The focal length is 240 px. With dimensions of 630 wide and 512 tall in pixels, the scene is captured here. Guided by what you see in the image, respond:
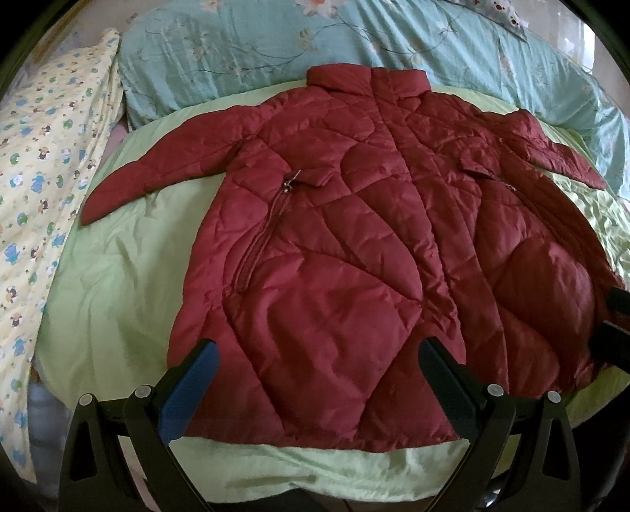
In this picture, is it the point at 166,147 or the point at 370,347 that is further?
the point at 166,147

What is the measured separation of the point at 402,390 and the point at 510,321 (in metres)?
0.115

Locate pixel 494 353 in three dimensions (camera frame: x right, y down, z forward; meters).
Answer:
(0.142, 0.075, 0.152)

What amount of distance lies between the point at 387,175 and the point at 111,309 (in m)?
0.389

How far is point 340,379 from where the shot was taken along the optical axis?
0.520 ft

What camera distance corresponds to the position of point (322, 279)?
20.7 cm

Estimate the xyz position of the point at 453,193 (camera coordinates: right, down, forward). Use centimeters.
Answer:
(16.0, -8.1, 25.6)

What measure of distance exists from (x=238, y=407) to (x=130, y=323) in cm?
18.5

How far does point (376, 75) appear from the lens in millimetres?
406

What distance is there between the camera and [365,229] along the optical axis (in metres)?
0.236

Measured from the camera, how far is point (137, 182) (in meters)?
0.327

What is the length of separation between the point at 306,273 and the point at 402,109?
1.243 feet

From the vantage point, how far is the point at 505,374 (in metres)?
0.139

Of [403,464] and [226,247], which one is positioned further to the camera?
[226,247]

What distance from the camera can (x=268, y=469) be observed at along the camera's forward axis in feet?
0.501

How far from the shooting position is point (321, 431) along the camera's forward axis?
0.148 metres

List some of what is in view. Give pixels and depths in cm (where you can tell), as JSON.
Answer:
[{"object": "red coat", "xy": [354, 244], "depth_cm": 22.7}, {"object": "blue pillow", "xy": [276, 43]}, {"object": "yellow blanket", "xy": [43, 166]}]

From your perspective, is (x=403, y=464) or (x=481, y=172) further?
(x=481, y=172)
